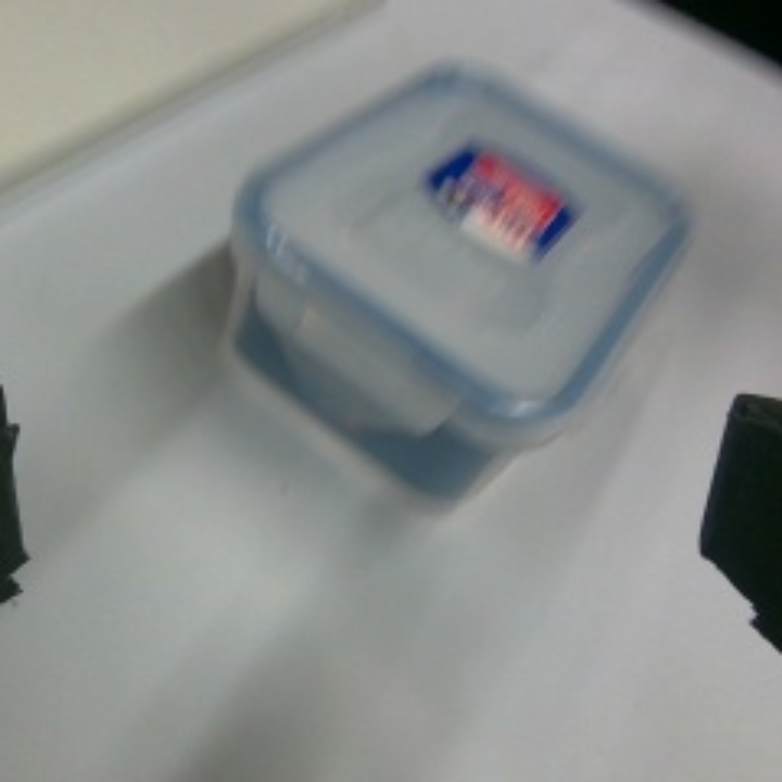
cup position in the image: not in the image
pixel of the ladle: ladle not found
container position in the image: <457, 268>
